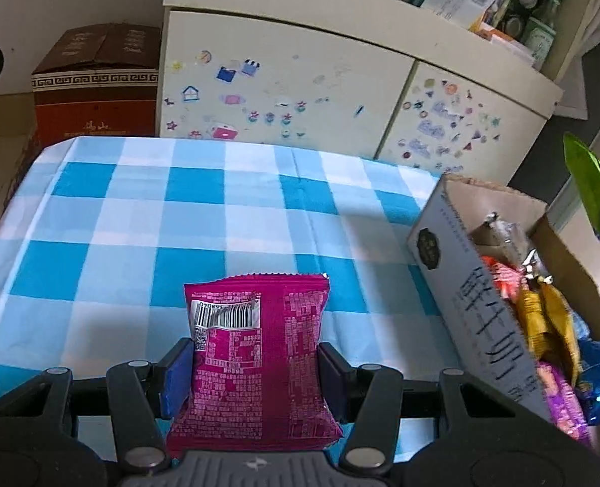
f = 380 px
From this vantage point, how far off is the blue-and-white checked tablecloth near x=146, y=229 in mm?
About 281 mm
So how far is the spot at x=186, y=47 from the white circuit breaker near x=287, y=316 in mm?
I don't see the white circuit breaker anywhere in the frame.
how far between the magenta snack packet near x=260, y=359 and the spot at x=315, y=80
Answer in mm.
About 317 mm
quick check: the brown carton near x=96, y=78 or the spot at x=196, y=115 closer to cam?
The spot at x=196, y=115
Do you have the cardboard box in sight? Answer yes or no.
Yes
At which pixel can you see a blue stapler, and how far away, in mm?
I'd need a view that shows the blue stapler, and this one doesn't.
